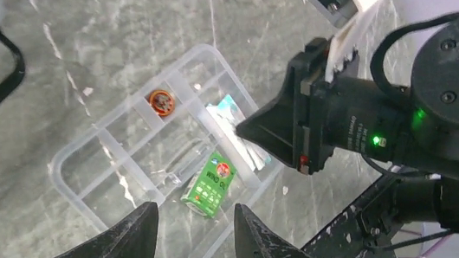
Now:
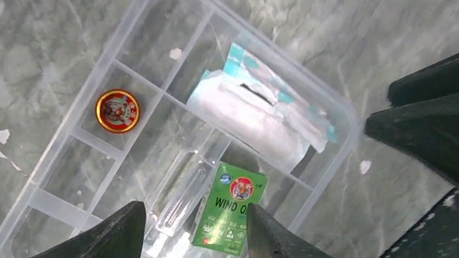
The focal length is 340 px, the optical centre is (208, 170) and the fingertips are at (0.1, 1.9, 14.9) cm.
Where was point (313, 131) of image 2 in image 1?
[259, 156]
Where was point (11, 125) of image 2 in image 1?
[95, 87]
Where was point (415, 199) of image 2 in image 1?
[310, 222]
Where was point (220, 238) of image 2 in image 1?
[205, 198]
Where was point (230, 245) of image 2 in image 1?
[210, 206]
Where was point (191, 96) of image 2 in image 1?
[200, 112]
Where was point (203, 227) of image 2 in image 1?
[197, 187]
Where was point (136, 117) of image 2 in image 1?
[170, 110]
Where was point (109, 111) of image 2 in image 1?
[157, 100]
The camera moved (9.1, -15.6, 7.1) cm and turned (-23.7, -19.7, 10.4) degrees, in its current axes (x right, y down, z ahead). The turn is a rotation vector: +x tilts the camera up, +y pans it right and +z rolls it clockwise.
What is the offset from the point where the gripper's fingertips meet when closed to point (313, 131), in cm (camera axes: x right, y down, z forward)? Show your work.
Match in image 1: (259, 156)
Lens distortion: small
Corrected for the turn = (259, 156) rotated by (23.7, 19.7, -10.4) degrees = (388, -34)
Parallax in y = -34 - 131 = -165 px
Pixels from centre = -34 - 170 = -204 px
Depth = (focal length · move down - pixels from centre · move ahead) / parallax = (340 · (-15.6) - (-204) · 7.1) / (-165) = (-5304 - (-1448.4)) / (-165) = -3855.6 / (-165) = 23.4 cm
Right of the camera = (x - centre x) · depth / focal length = (313 - 208) · 23.4 / 340 = 7.2 cm
Down from the camera = (y - centre y) · depth / focal length = (131 - 170) · 23.4 / 340 = -2.7 cm
From the fingertips = (right, down, depth) - fingertips = (7.2, -2.7, 23.4) - (0.1, 1.9, 14.9) = (7.1, -4.6, 8.5) cm
Would the fingertips close on that exact spot? no
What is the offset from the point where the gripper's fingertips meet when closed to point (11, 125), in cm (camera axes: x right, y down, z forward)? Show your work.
Match in image 1: (95, 87)
Lens distortion: small
Corrected for the turn = (95, 87) rotated by (23.7, 19.7, -10.4) degrees = (178, -62)
Parallax in y = -62 - 125 = -187 px
Pixels from centre = -62 - 170 = -232 px
Depth = (focal length · move down - pixels from centre · move ahead) / parallax = (340 · (-15.6) - (-232) · 7.1) / (-187) = (-5304 - (-1647.2)) / (-187) = -3656.8 / (-187) = 19.6 cm
Right of the camera = (x - centre x) · depth / focal length = (11 - 208) · 19.6 / 340 = -11.4 cm
Down from the camera = (y - centre y) · depth / focal length = (125 - 170) · 19.6 / 340 = -2.6 cm
From the fingertips = (right, down, depth) - fingertips = (-11.4, -2.6, 19.6) - (0.1, 1.9, 14.9) = (-11.5, -4.5, 4.7) cm
Would the fingertips close on that exact spot? no
